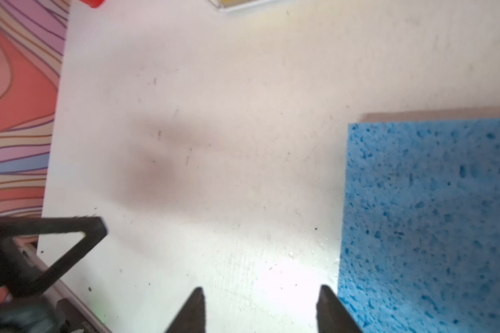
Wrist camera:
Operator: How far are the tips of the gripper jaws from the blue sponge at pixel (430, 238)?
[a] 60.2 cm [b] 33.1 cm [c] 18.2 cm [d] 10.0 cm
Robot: [d]
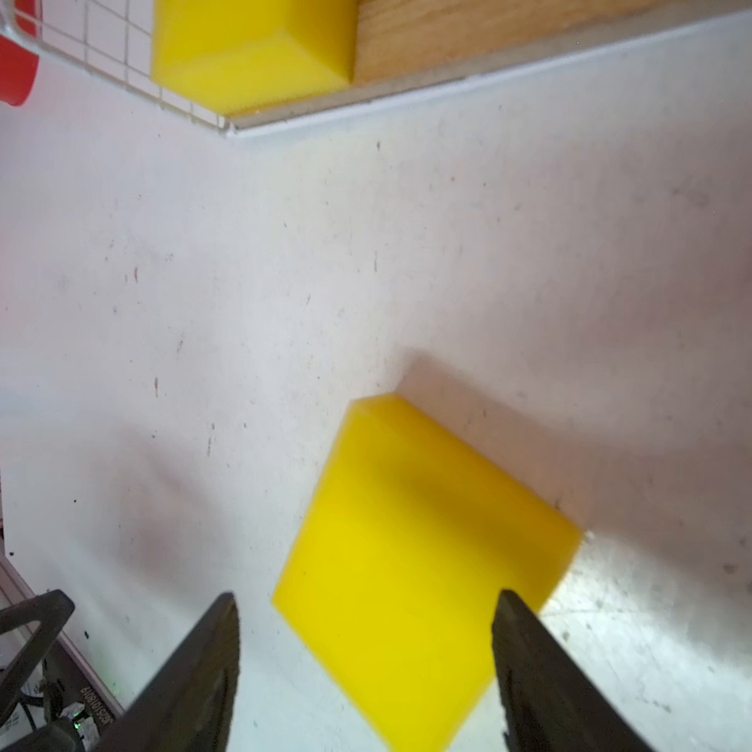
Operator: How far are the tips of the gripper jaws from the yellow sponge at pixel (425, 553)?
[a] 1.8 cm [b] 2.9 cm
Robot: [b]
